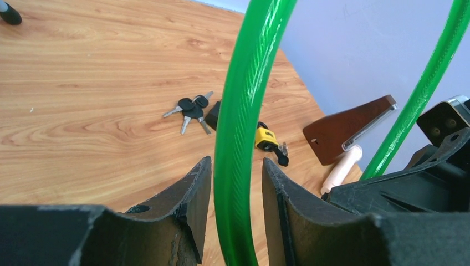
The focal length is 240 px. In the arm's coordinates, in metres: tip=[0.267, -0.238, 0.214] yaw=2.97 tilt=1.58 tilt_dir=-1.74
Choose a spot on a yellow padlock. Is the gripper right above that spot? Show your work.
Yellow padlock: pixel (266, 138)
Going straight down, the gripper lands at: (143, 240)
Gap right in the picture ≈ 0.175 m
Gap up in the picture ≈ 0.209 m
Picture right, in the arm's axes = (cos(yaw), sin(yaw)) = (cos(2.97), sin(2.97)) = (-0.985, 0.171)
Picture up, in the arm's axes = (-sin(yaw), cos(yaw)) = (-0.171, -0.985)
Move = gap right × picture right + gap up × picture up = 0.175 × (-0.985, 0.171) + 0.209 × (-0.171, -0.985) = (-0.208, -0.176) m
Goal = tip + move = (0.267, -0.238) + (-0.208, -0.176) = (0.059, -0.414) m
Length of the move = √((-0.208)² + (-0.176)²) = 0.272 m
Lined up (within 0.02 m)? 0.272 ≥ 0.02, so no
